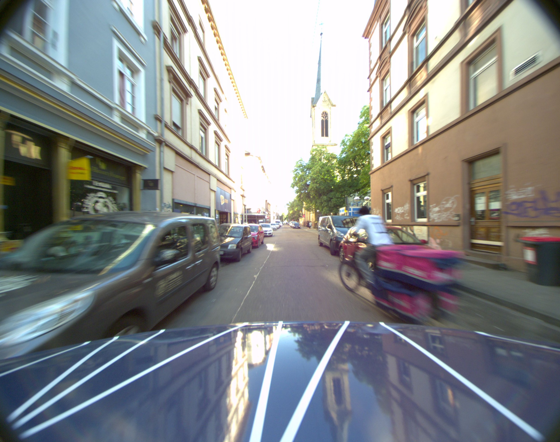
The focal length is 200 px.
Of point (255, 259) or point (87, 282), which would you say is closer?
point (87, 282)

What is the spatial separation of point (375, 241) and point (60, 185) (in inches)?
276

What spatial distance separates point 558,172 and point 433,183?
12.9 feet

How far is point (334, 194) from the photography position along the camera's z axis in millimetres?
24506

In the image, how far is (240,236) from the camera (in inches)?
380

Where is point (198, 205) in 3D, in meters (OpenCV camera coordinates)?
(-5.06, -1.08, 12.08)

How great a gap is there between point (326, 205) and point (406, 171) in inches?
565

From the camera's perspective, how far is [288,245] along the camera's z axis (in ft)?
45.3

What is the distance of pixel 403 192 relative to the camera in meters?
10.5

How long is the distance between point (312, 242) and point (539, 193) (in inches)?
481

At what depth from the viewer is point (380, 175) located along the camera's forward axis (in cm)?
1311

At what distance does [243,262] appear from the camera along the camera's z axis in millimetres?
8531

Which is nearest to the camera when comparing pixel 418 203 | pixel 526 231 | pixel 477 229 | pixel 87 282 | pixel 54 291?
pixel 54 291

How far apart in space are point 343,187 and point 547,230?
21141mm

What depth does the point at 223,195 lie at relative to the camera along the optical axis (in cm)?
1716

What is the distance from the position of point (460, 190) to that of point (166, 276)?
30.8 feet

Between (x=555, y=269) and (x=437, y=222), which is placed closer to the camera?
(x=555, y=269)

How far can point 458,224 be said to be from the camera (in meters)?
7.23

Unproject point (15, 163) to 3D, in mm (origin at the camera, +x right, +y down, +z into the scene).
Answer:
(-5555, -1245, 4106)

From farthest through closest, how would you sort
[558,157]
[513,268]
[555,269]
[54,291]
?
[513,268] → [558,157] → [555,269] → [54,291]

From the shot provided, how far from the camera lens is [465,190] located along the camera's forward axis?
696 centimetres

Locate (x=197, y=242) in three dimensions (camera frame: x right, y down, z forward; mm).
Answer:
(-1674, 385, 3917)

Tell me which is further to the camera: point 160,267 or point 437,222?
point 437,222
